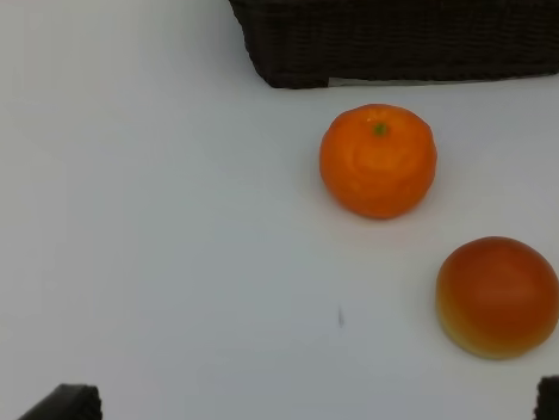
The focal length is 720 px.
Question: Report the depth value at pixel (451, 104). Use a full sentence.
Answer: Pixel (451, 104) is at a depth of 517 mm.

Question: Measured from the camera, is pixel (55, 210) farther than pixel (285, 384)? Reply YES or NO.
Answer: YES

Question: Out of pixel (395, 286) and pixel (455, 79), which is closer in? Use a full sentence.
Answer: Comparing pixel (395, 286) with pixel (455, 79), the nearer to the camera is pixel (395, 286).

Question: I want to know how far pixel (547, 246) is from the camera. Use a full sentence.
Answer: From the viewpoint of this photo, pixel (547, 246) is 438 mm away.

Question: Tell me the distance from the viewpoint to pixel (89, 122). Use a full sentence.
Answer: From the lens, pixel (89, 122) is about 503 mm away.

